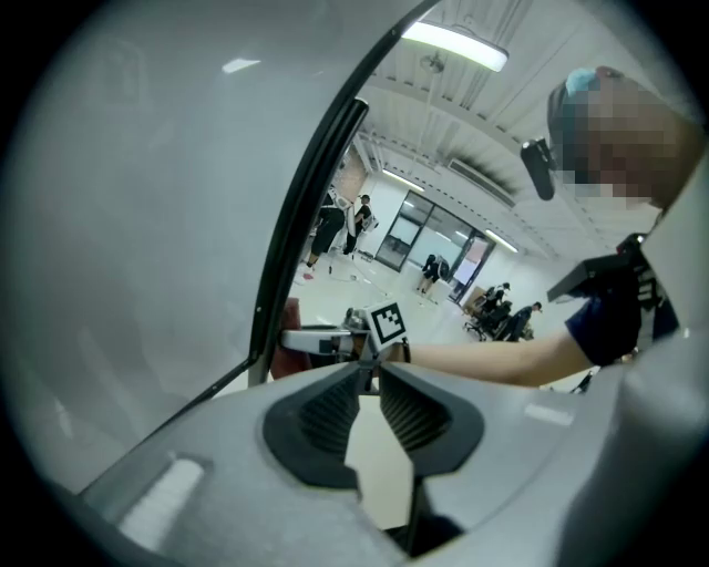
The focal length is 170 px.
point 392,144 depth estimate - 2856 mm
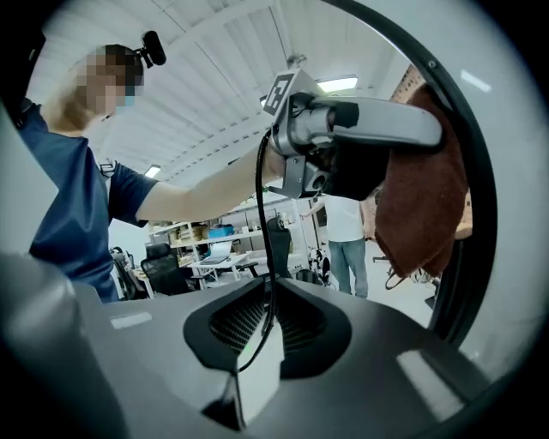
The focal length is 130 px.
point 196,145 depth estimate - 2114 mm
